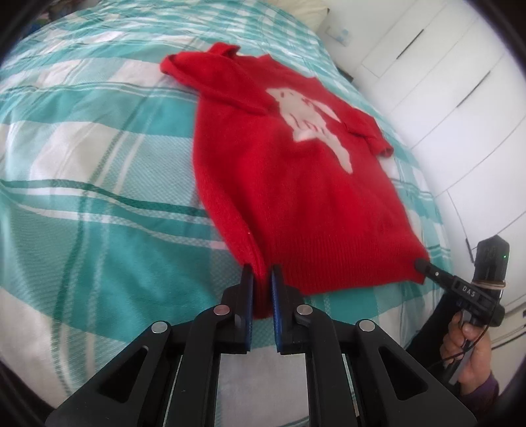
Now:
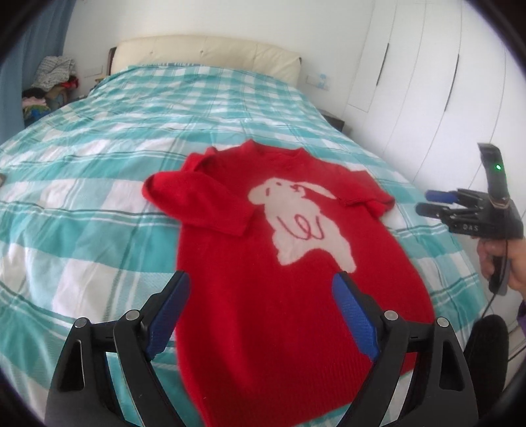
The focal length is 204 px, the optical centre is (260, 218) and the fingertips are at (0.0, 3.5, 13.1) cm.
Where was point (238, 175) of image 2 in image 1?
[256, 75]
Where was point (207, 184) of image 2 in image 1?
[233, 68]
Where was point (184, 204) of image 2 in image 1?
[208, 78]
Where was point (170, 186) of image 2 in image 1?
[195, 62]
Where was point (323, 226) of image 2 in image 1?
[328, 135]
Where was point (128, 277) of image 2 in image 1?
[129, 138]
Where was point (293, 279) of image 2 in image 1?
[303, 154]
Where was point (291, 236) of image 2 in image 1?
[302, 131]
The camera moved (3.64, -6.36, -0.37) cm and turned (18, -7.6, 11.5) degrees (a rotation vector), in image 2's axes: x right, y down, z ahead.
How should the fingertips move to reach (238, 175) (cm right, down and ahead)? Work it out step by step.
In image 1: (256, 75)
Lens distortion: too large to triangulate
Estimated depth ≈ 35.5 cm
Right of the camera = (x - centre x) · depth / focal length = (238 - 260) · 35.5 / 204 = -3.8 cm
Down from the camera = (y - centre y) · depth / focal length = (175 - 218) · 35.5 / 204 = -7.5 cm
Offset = (right, down, depth) - fingertips = (-3.8, -7.5, 35.5) - (0.0, 3.5, 13.1) = (-3.8, -11.0, 22.4) cm
Between the fingers? no
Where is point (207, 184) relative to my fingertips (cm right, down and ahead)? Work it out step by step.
In image 1: (233, 68)
Lens distortion: too large to triangulate
Estimated depth ≈ 27.0 cm
Right of the camera ≈ -7.2 cm
Down from the camera ≈ -4.6 cm
Offset = (right, down, depth) - fingertips = (-7.2, -4.6, 27.0) - (0.0, 3.5, 13.1) = (-7.2, -8.1, 13.9) cm
Between the fingers? no
